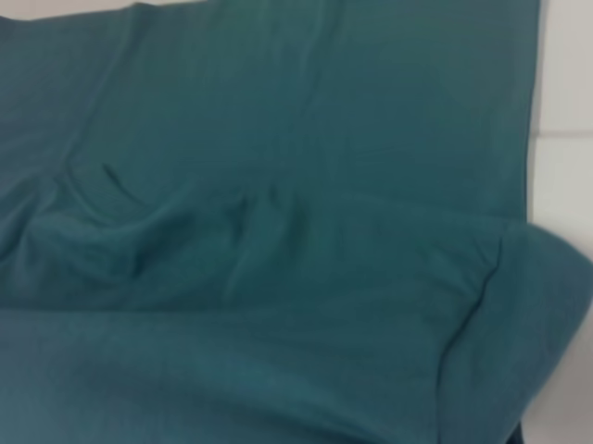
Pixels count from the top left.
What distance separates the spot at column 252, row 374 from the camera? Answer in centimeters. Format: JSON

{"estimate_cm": 29.6}

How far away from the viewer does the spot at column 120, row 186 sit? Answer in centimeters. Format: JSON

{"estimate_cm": 41.4}

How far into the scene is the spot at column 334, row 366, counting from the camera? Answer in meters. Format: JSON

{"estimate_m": 0.289}

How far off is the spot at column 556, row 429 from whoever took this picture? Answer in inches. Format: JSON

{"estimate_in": 9.9}

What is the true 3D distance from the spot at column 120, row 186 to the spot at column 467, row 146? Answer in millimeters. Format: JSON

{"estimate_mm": 245}

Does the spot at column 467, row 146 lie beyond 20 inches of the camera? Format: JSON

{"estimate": false}

